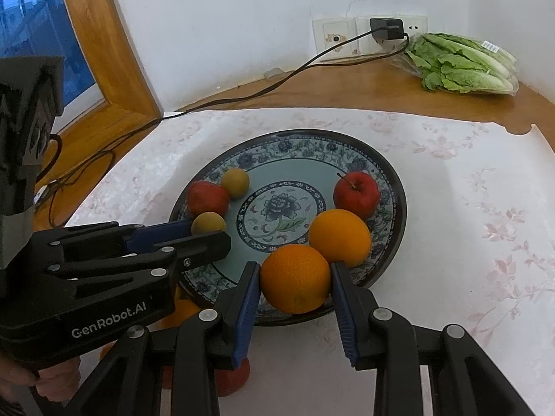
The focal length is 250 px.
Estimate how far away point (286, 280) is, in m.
0.10
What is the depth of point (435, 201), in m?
0.17
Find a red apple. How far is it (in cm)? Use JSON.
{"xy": [356, 193], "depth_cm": 14.6}
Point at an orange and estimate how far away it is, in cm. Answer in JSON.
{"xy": [295, 274], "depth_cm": 10.5}
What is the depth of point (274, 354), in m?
0.12
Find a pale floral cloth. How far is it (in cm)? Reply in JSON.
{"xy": [496, 254], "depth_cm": 12.4}
